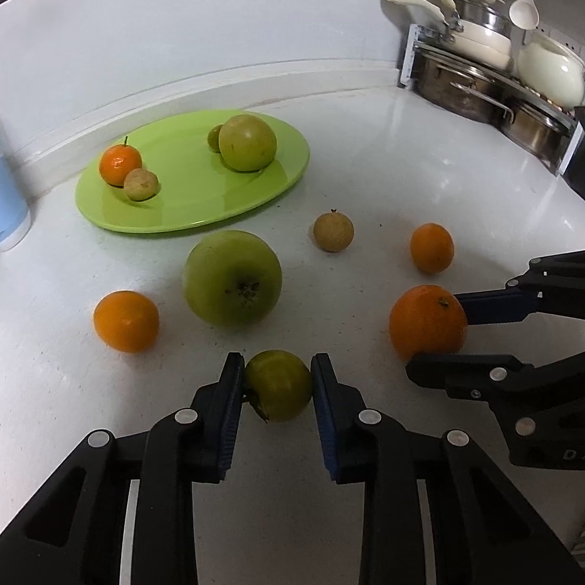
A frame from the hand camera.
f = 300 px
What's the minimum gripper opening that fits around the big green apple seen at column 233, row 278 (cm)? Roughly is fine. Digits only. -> 5
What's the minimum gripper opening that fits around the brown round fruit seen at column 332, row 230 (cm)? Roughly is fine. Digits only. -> 3
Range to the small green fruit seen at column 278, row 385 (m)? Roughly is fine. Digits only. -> 0.10
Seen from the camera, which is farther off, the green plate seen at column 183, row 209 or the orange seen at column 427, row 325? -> green plate
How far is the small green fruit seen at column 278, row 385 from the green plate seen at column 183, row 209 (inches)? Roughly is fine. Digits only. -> 6
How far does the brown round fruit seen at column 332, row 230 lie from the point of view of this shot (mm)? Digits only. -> 180
